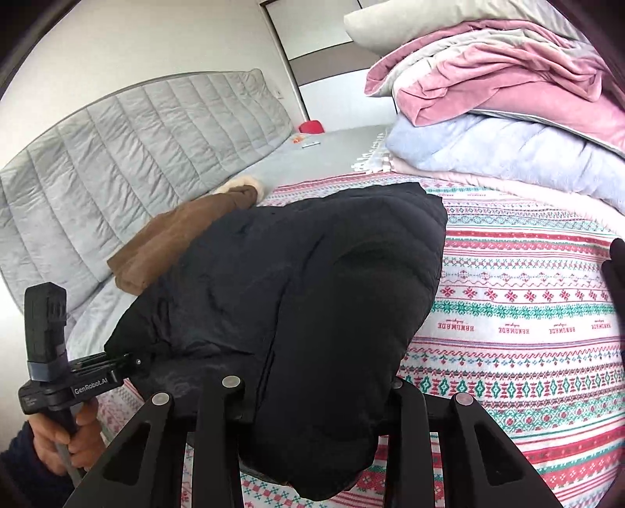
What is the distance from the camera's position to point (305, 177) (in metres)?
0.683

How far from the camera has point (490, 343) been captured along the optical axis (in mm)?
184

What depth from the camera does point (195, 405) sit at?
7.1 centimetres

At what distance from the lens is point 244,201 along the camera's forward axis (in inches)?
21.17

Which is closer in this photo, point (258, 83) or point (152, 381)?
point (152, 381)

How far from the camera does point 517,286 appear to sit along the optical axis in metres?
0.213

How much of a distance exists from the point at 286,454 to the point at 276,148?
1.418 m

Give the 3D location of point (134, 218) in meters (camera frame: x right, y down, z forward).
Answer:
(-0.522, -0.158, 0.561)

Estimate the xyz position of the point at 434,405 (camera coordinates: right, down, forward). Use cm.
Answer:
(4.4, 4.8, 6.8)

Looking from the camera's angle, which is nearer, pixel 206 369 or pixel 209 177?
pixel 206 369

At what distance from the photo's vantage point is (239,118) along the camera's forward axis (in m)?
0.999

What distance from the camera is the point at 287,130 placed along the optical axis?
1.374m

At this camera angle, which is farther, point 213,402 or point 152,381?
point 152,381

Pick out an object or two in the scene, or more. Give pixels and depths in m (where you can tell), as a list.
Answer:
- jacket [313, 274]
- grey quilted headboard [117, 164]: 0.502 m
- folded brown garment [176, 242]: 0.387 m

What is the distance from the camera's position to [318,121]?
1.794 metres

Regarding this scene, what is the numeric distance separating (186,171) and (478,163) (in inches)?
34.57

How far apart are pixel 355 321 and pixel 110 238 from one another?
706 mm

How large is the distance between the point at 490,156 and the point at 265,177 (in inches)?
27.55
